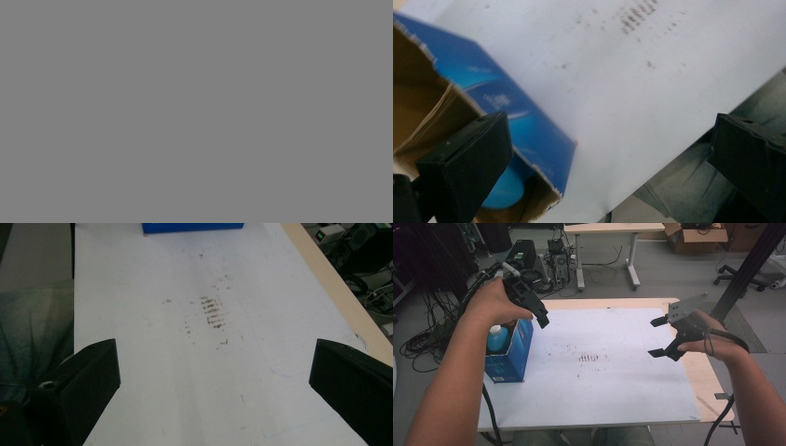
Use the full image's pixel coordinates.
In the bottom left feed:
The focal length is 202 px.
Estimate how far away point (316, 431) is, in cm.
29.9
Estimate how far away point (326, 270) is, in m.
0.476
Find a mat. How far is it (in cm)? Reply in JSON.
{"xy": [139, 316], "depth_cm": 35.5}
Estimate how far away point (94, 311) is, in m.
0.349
